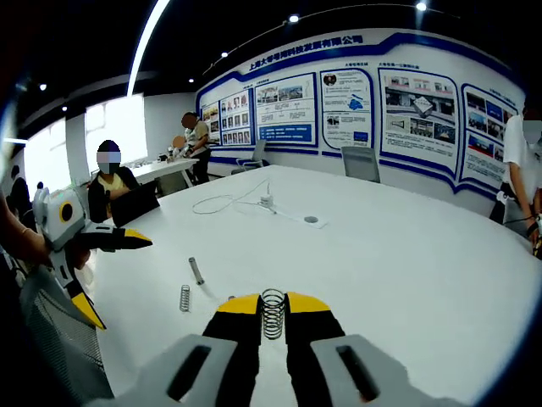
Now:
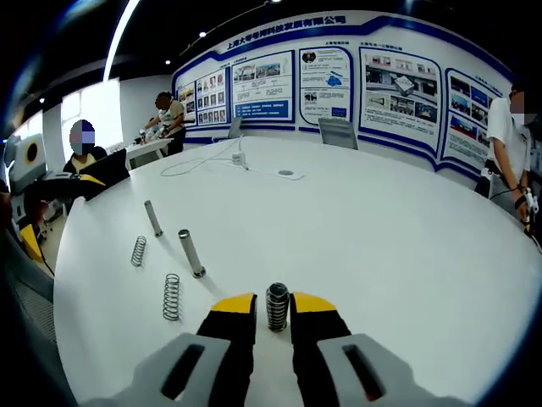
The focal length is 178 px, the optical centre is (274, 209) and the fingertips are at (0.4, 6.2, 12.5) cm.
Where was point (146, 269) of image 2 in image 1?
[192, 314]
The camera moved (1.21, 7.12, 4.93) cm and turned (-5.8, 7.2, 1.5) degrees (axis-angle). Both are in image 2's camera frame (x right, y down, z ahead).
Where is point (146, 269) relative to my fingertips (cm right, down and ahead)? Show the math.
In image 1: (192, 314)
Lens distortion: too large to triangulate
Depth by eye ≈ 17.5 cm
Right of the camera ≈ -16.3 cm
Down from the camera ≈ 7.6 cm
Offset = (right, down, depth) - fingertips = (-16.3, 7.6, 17.5) - (0.4, 6.2, 12.5) = (-16.7, 1.4, 5.0) cm
Between the fingers? no
